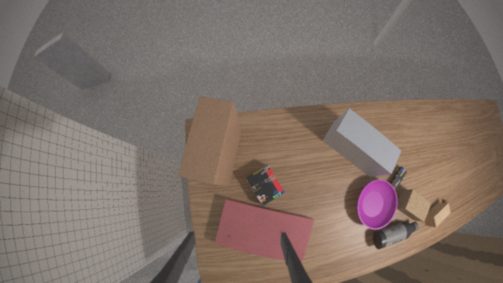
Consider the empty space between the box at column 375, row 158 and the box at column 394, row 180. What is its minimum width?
6.6 cm.
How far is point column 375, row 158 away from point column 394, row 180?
15.9 cm.
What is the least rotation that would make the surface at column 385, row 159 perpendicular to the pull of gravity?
0 deg.
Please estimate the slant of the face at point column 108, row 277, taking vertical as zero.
0 deg.
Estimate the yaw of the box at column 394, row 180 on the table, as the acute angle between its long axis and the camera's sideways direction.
44 deg.
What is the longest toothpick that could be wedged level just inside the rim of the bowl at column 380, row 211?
12.5 cm.
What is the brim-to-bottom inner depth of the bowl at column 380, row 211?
2.9 cm.
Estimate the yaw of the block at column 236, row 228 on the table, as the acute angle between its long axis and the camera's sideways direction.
14 deg.
